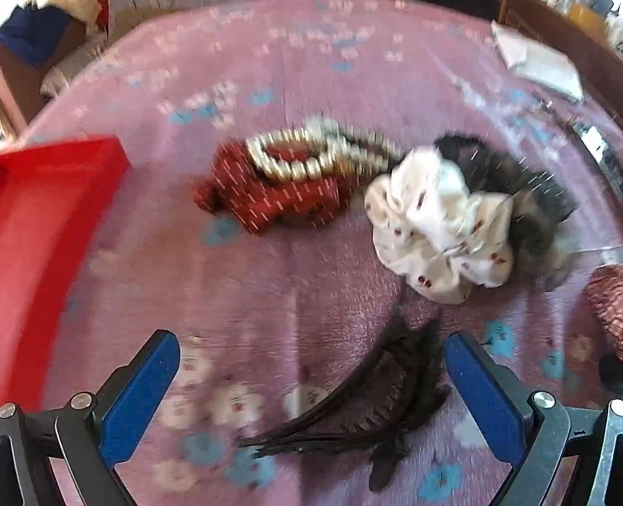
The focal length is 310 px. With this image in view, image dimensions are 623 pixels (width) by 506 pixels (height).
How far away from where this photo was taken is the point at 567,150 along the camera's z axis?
0.769ft

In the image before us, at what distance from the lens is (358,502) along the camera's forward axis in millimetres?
110

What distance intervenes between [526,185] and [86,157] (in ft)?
1.062

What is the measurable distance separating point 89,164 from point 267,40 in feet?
0.946

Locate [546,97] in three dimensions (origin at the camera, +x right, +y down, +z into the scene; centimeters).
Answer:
(31.1, -20.2, 28.9)

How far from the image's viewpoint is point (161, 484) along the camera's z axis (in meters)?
0.112

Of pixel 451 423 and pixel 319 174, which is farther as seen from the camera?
pixel 319 174

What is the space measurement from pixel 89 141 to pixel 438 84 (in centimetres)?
34.4

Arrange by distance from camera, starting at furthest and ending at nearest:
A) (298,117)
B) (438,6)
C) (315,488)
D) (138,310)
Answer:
(438,6)
(298,117)
(138,310)
(315,488)

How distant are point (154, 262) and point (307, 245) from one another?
0.315 feet

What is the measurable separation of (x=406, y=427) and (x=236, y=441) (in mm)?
81

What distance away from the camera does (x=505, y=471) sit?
10.9 centimetres

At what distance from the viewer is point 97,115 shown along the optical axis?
0.284 meters

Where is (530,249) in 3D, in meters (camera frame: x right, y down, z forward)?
(0.107, -0.001, 0.126)

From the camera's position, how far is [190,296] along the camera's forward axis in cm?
16.7

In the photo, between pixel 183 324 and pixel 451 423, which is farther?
pixel 183 324

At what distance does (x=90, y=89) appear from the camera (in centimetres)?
32.8

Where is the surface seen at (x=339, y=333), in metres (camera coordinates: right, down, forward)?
(0.014, 0.041, 0.156)

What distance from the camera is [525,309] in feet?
0.511

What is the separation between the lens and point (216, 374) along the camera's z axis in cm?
14.5

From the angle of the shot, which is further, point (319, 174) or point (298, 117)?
point (298, 117)

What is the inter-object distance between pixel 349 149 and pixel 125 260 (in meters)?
0.164

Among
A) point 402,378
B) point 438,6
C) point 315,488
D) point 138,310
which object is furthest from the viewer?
point 438,6
